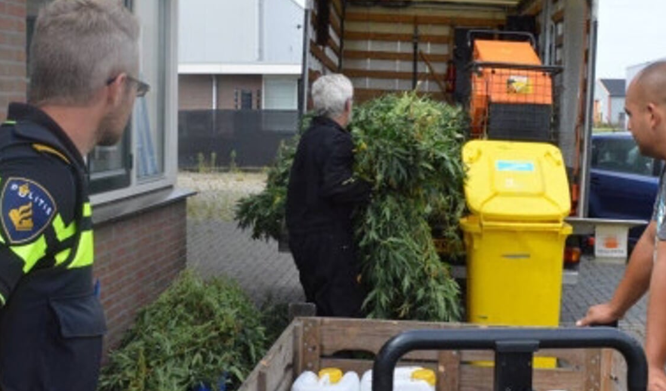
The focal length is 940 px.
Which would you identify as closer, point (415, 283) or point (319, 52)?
point (415, 283)

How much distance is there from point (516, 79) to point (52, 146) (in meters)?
5.82

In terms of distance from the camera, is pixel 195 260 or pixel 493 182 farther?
pixel 195 260

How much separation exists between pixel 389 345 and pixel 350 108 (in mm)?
3912

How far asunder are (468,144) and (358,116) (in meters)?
0.84

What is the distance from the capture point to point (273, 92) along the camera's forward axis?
3794 cm

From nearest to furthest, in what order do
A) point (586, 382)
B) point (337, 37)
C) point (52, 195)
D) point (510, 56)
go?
point (52, 195)
point (586, 382)
point (510, 56)
point (337, 37)

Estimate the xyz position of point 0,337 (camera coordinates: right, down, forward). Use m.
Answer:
(-0.65, 0.28, 1.85)

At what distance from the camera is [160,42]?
7841 millimetres

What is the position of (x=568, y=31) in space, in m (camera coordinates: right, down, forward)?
(2.12, -1.47, 8.38)

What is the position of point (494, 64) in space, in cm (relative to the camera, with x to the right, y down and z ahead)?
(126, -102, 728)

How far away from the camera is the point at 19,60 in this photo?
189 inches

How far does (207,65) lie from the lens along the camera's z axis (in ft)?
121

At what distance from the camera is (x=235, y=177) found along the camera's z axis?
23723 millimetres

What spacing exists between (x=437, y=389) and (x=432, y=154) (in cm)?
216

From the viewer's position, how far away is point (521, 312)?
607 centimetres

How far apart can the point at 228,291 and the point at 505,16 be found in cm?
614

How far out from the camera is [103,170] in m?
6.53

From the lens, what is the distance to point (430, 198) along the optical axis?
5.84 meters

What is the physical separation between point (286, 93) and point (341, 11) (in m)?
27.7

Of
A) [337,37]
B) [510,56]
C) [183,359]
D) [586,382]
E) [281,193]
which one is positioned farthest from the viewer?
[337,37]

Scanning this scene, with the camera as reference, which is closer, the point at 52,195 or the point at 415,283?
the point at 52,195

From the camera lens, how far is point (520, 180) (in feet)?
20.2
